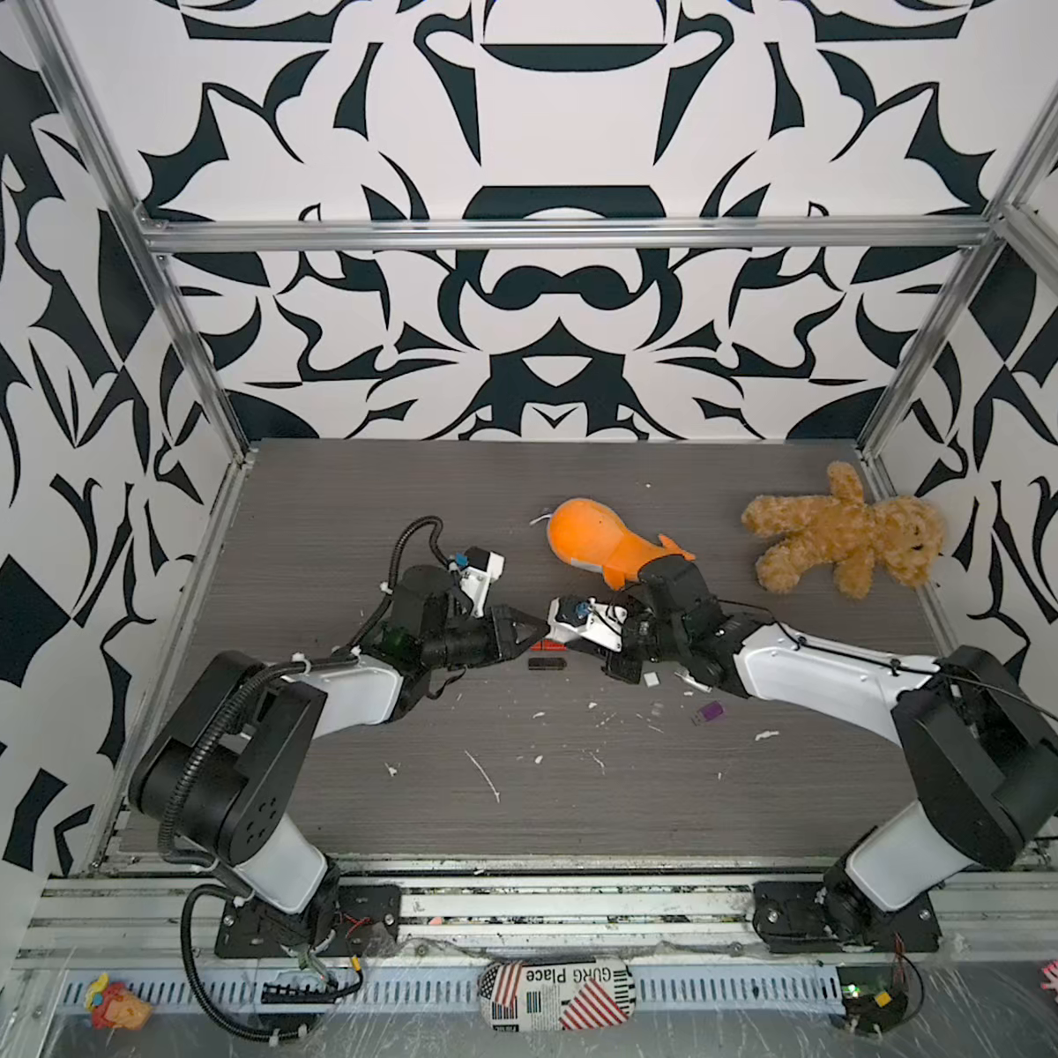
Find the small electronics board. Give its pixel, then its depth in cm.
(868, 992), 72.5 cm
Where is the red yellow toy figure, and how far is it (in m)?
(109, 1003), 0.678 m
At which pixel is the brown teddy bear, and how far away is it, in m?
(899, 538), 1.000 m
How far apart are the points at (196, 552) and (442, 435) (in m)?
0.470
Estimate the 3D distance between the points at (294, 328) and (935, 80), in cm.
93.9
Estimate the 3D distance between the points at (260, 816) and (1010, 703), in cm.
53.6
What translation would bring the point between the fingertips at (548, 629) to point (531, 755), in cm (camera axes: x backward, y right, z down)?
-0.3, -2.3, 16.5
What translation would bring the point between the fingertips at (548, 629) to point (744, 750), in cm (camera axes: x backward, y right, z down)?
-0.5, 25.7, 16.0
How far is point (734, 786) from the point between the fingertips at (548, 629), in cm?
30.8
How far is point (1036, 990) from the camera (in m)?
0.715
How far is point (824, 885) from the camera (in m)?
0.700
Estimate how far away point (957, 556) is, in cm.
104.3
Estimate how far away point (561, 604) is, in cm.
77.0
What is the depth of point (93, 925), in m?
0.766
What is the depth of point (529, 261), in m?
0.993
